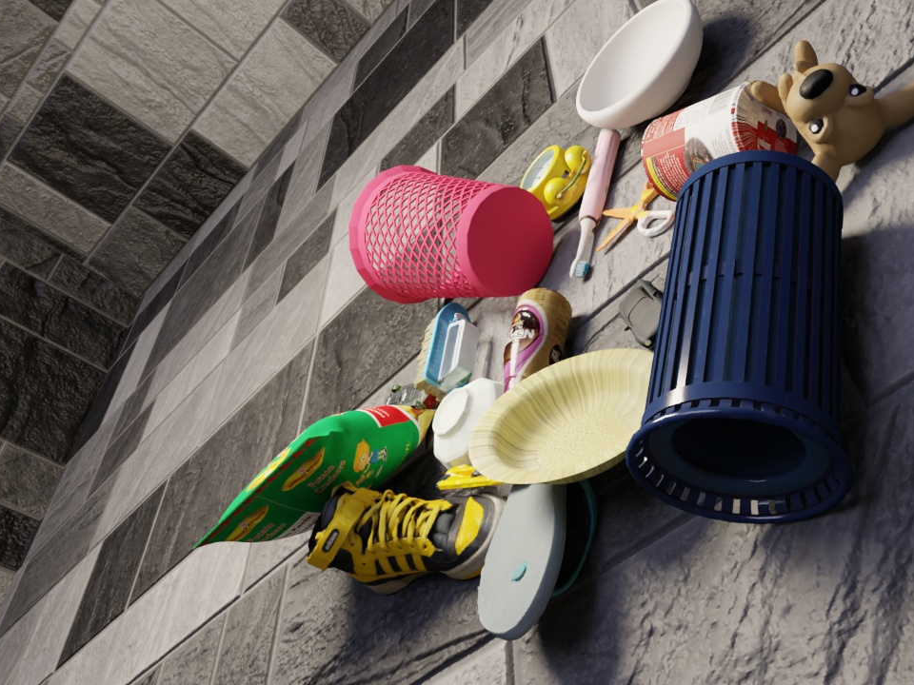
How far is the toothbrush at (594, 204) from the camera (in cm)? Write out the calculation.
Edge pixels: (610, 129), (575, 278)
Physical span parallel to the image plane ≈ 17.8 cm
Apparent span = √((610 - 575)² + (278 - 129)²) = 153 px
Focal length ≈ 870 px
Depth = focal length × physical span / apparent span = 870 × 17.8 / 153 = 101.2 cm
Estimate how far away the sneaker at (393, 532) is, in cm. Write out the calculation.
Edge pixels: (310, 536), (488, 547)
Physical span parallel to the image plane ≈ 17.4 cm
Apparent span = √((488 - 310)² + (547 - 536)²) = 178 px
Depth = focal length × physical span / apparent span = 870 × 17.4 / 178 = 85.0 cm
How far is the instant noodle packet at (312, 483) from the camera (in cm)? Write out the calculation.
Edge pixels: (196, 546), (419, 409)
Physical span parallel to the image plane ≈ 28.9 cm
Apparent span = √((419 - 196)² + (546 - 409)²) = 262 px
Depth = focal length × physical span / apparent span = 870 × 28.9 / 262 = 96.0 cm
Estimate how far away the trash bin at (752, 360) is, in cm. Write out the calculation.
Edge pixels: (745, 151), (745, 523)
Physical span parallel to the image plane ≈ 26.6 cm
Apparent span = 523 - 151 = 372 px
Depth = focal length × physical span / apparent span = 870 × 26.6 / 372 = 62.2 cm
